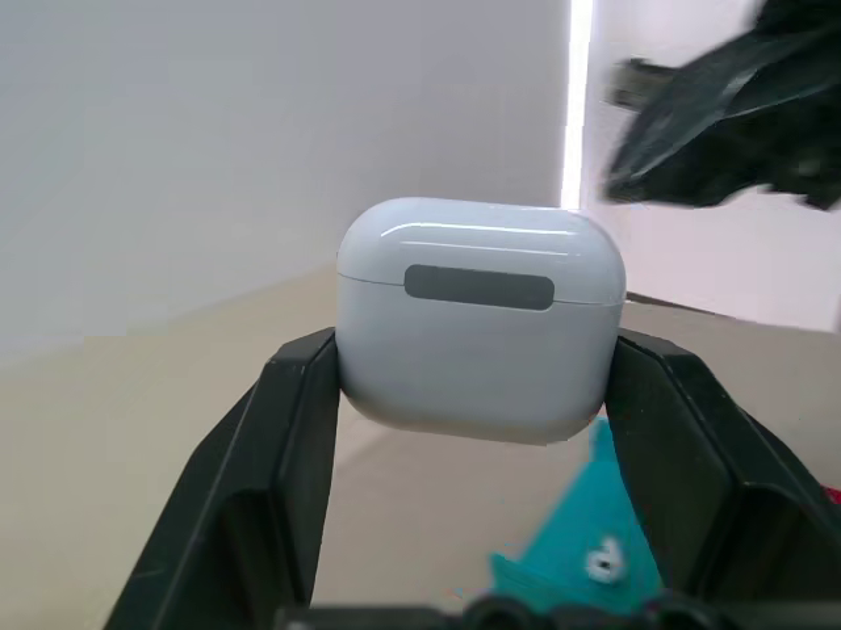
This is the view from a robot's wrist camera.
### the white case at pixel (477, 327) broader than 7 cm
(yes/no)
no

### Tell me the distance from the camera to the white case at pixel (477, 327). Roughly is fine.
8 cm

